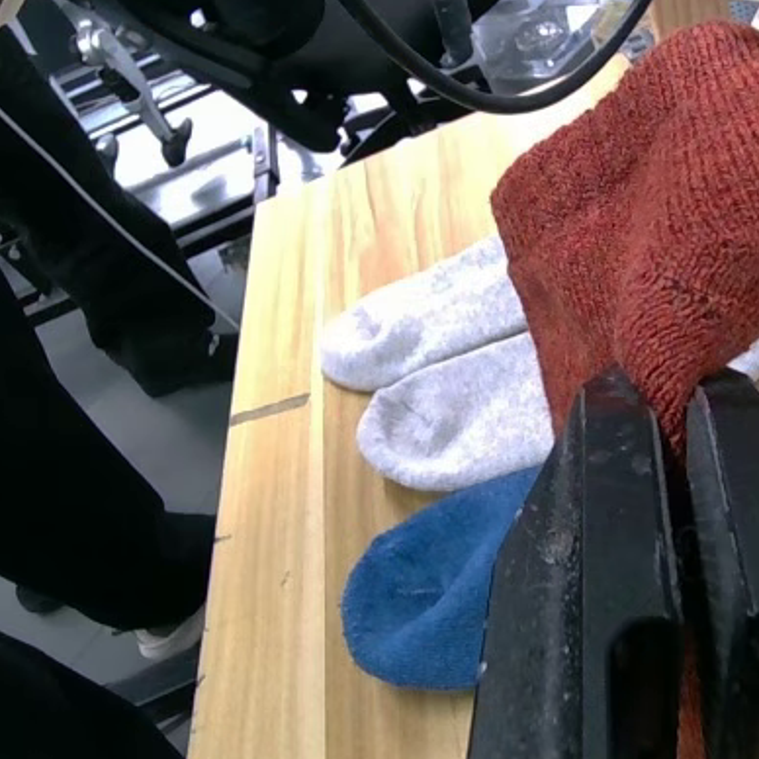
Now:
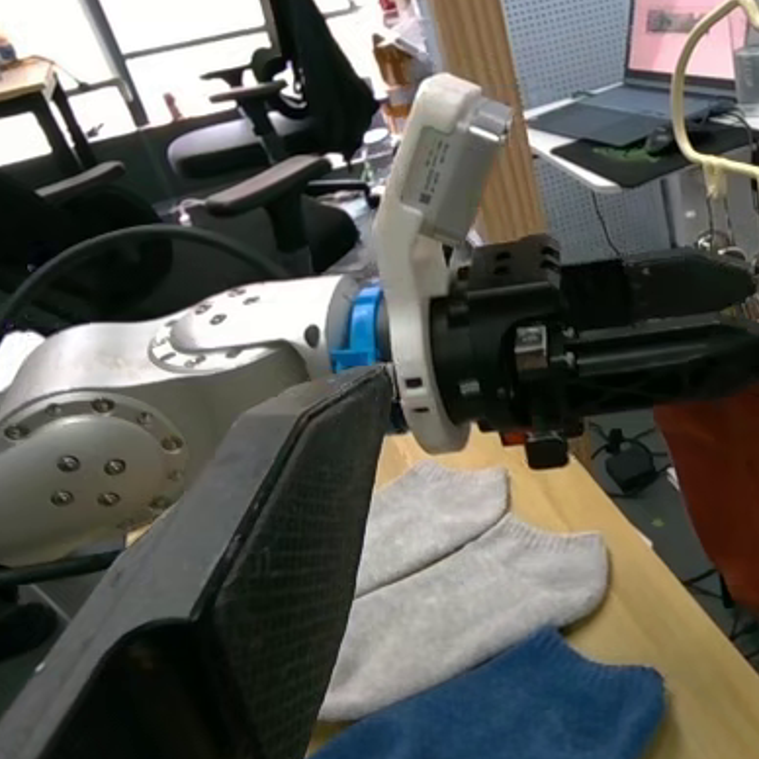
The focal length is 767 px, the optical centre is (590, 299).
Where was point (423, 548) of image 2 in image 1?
hidden
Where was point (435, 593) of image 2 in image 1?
hidden
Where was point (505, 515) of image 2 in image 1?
hidden
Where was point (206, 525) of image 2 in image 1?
on the gripper
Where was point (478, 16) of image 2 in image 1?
out of view
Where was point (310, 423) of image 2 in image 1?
on the gripper
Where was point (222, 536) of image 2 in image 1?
on the gripper
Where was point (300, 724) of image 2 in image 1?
on the gripper
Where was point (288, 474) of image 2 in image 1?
on the gripper
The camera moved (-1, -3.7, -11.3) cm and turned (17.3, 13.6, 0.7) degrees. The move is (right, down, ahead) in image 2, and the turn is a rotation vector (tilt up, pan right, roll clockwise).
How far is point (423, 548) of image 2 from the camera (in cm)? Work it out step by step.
Match in image 1: hidden, so can't triangulate
Depth by eye ≈ 46.1 cm
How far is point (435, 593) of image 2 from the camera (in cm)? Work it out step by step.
Match in image 1: hidden, so can't triangulate
Depth by eye ≈ 42.9 cm
